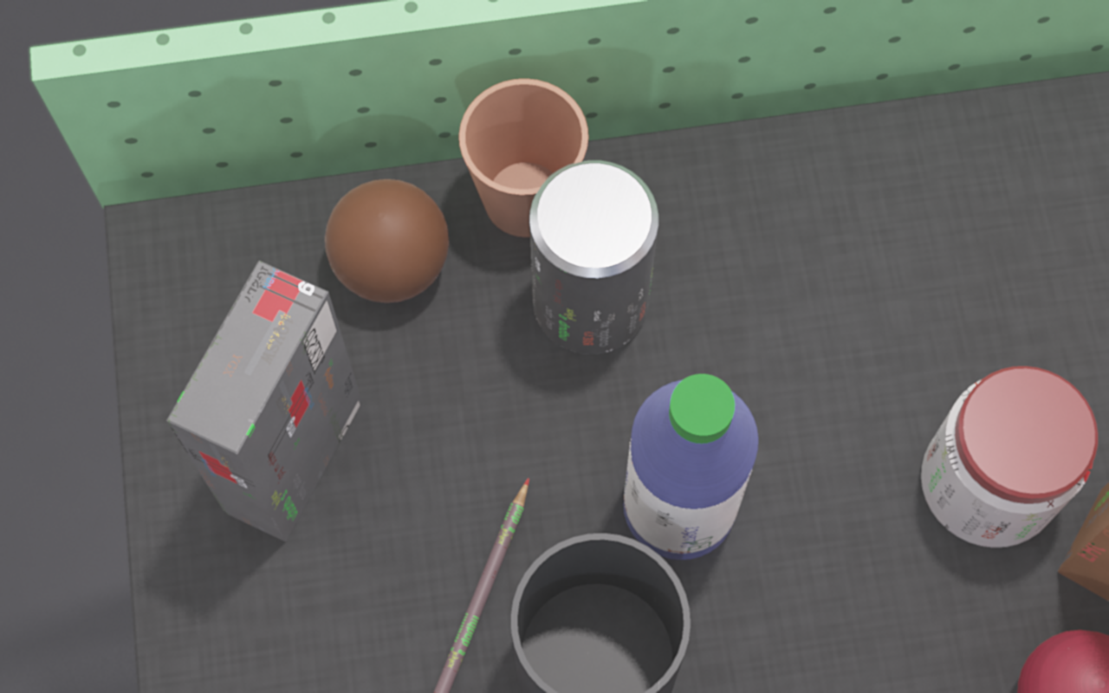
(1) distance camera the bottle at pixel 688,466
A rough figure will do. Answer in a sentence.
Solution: It's 89cm away.
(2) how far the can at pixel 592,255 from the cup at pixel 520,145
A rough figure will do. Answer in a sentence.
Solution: They're about 16cm apart.
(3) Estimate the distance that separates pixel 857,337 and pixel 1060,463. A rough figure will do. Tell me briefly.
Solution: Around 16cm.
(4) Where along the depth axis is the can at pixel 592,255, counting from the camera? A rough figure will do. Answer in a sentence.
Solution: That's 95cm.
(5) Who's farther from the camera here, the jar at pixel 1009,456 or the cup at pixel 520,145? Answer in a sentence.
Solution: That's the cup.
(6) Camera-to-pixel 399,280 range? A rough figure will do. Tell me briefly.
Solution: Roughly 102cm.
